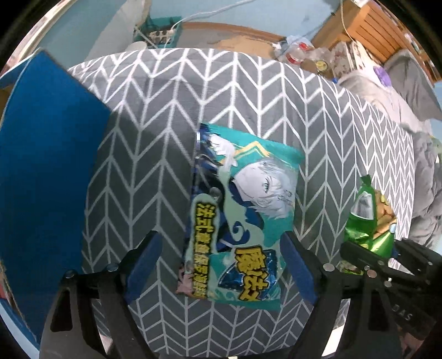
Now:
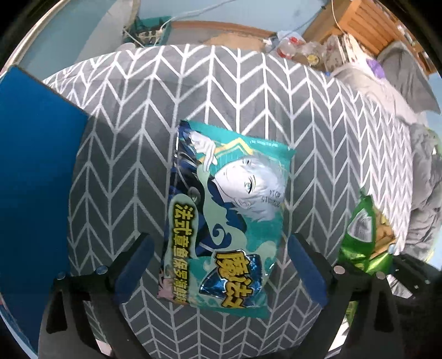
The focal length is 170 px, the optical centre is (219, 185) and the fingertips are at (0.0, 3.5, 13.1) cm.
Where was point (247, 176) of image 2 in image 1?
[264, 177]
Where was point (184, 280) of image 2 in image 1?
[204, 274]
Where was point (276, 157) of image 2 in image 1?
[288, 160]
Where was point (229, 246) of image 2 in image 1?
[247, 242]
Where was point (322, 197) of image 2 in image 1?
[331, 199]
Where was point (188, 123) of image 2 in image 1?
[208, 126]
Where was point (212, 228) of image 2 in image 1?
[232, 225]
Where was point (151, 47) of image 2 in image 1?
[175, 49]
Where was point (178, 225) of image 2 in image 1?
[199, 222]
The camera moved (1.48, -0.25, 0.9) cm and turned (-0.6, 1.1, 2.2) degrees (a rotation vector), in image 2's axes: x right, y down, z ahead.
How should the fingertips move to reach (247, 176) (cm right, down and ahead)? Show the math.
Same point in image 1: (264, 177)
Lens distortion: too large to triangulate
Estimated depth ~ 11.8 cm
Right of the camera = (x - centre x) * depth / focal length = (247 - 219) * 11.8 / 170 = 1.9 cm
Down from the camera = (y - centre y) * depth / focal length = (176 - 185) * 11.8 / 170 = -0.6 cm
Offset = (right, down, depth) - fingertips = (1.9, -0.6, 11.8) - (0.0, 3.5, 13.1) = (1.9, -4.1, -1.3) cm
Between the fingers? no
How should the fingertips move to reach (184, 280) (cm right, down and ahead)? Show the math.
Same point in image 1: (204, 274)
Lens distortion: too large to triangulate
Estimated depth ~ 11.3 cm
Right of the camera ~ -2.7 cm
Down from the camera ~ 7.2 cm
Offset = (right, down, depth) - fingertips = (-2.7, 7.2, 11.3) - (0.0, 3.5, 13.1) = (-2.7, 3.7, -1.8) cm
Between the fingers? no
